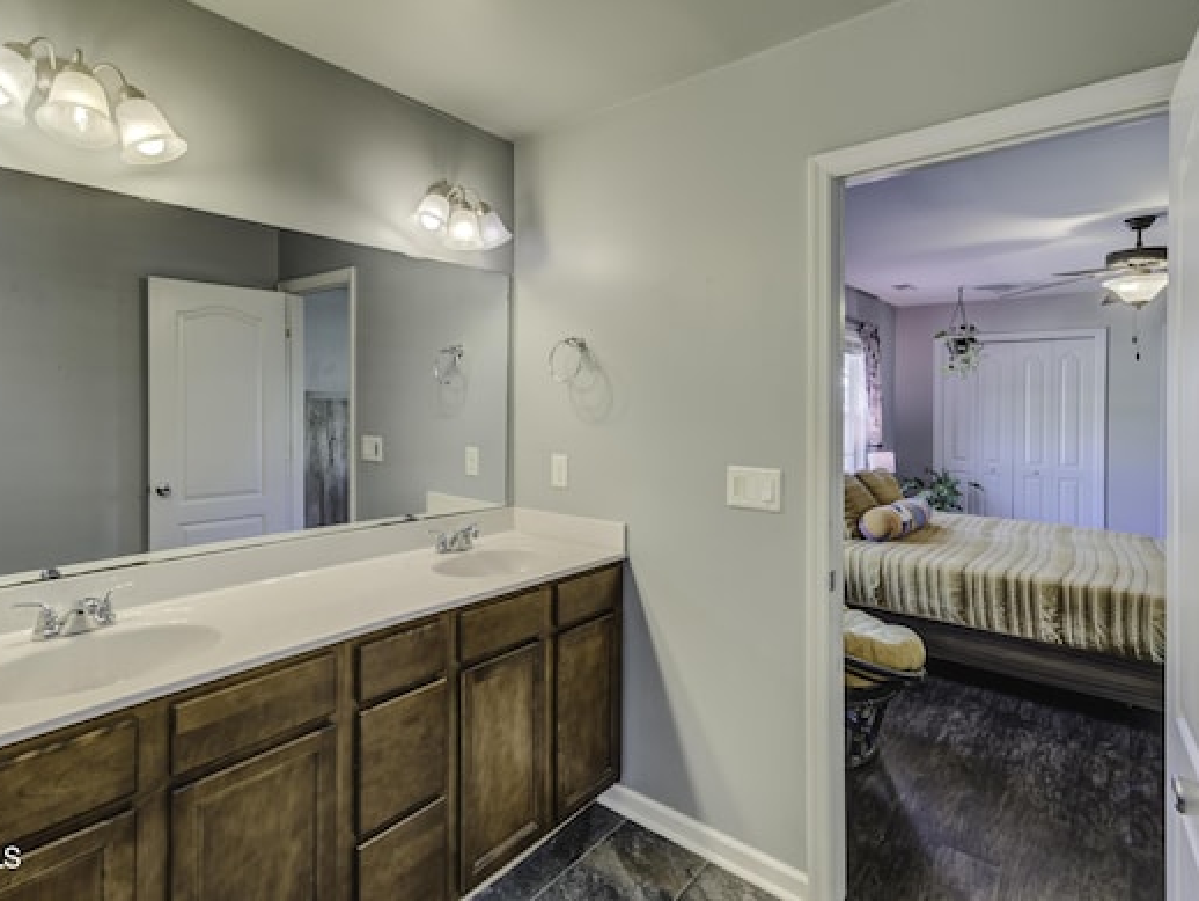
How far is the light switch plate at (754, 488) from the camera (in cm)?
196.1
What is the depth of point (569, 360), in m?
2.43
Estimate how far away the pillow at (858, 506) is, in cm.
418.6
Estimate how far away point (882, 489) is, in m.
4.54
